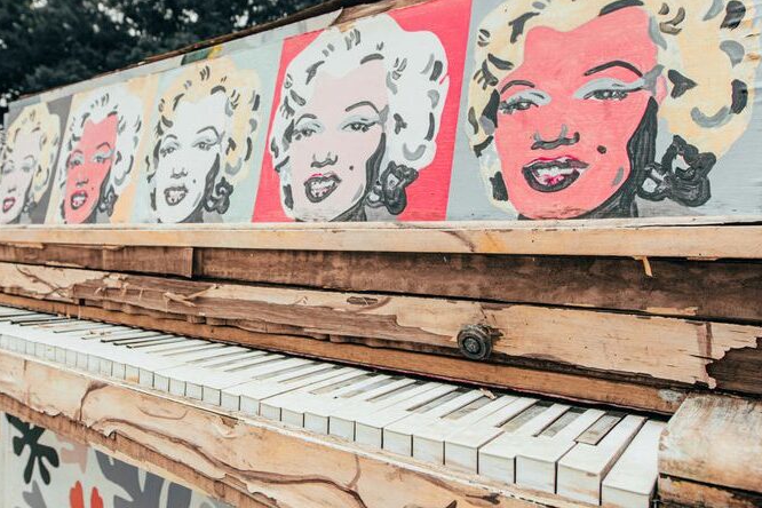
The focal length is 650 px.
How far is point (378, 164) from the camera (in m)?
0.799
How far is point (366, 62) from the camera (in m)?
0.860
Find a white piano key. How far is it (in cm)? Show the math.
Position in the image: (231, 374)
Endpoints: (187, 383), (307, 360)
Size in the image = sqrt((307 - 187)^2 + (383 - 360)^2) = 122 px
Actual size: about 12.0 cm
Depth = focal length * actual size / size in the image = 650 * 12.0 / 122 = 63.9 cm
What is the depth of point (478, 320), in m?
0.586
